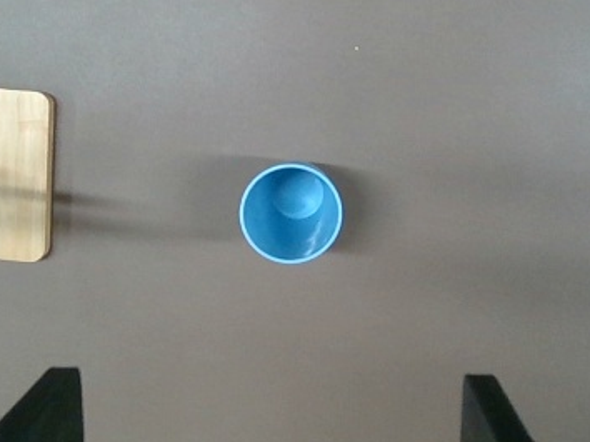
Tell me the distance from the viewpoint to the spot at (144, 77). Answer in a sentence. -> It's about 58.5 cm away.
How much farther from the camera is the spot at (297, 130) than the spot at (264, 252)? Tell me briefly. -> Around 7.9 cm deeper.
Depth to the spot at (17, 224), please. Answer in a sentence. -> The spot at (17, 224) sits about 60.9 cm away.
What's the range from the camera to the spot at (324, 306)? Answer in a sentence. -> It's about 62.2 cm away.
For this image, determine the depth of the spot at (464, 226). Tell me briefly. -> Depth: 60.0 cm.
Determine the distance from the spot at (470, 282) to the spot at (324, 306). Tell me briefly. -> Straight line: 14.0 cm.
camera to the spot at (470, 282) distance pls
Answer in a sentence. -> That's 61.0 cm.
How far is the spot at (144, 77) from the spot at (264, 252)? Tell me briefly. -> Around 20.7 cm, point to point.
